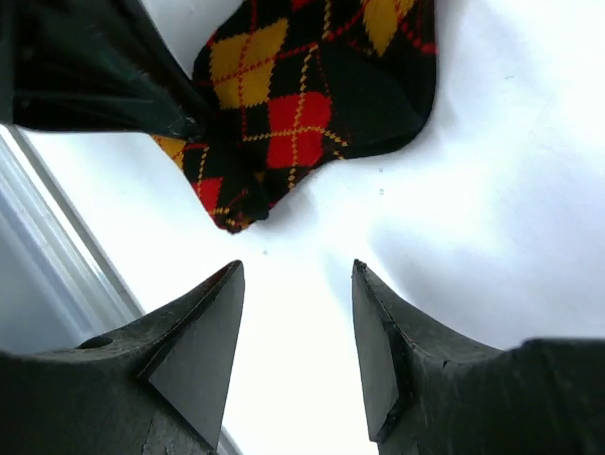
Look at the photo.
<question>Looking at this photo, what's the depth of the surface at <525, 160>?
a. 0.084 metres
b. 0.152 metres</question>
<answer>b</answer>
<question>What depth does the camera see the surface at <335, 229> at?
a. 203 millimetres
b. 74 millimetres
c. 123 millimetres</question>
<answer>a</answer>
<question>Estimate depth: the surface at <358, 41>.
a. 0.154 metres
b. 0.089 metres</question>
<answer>a</answer>
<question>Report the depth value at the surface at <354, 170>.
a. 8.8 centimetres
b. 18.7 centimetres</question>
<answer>b</answer>
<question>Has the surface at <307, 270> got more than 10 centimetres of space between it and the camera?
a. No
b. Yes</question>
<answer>b</answer>
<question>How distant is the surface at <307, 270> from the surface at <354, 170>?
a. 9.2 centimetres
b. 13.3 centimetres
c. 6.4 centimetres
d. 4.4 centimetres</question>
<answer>c</answer>
